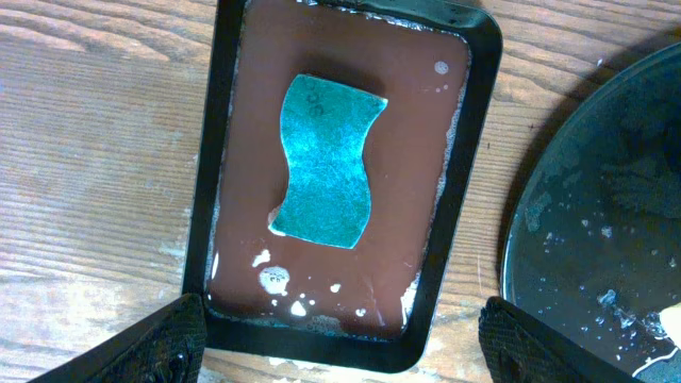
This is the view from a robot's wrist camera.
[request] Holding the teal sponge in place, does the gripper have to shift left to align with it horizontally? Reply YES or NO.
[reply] YES
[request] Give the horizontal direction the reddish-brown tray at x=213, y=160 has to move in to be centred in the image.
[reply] right
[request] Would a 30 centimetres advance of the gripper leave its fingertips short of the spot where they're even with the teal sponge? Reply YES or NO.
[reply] NO
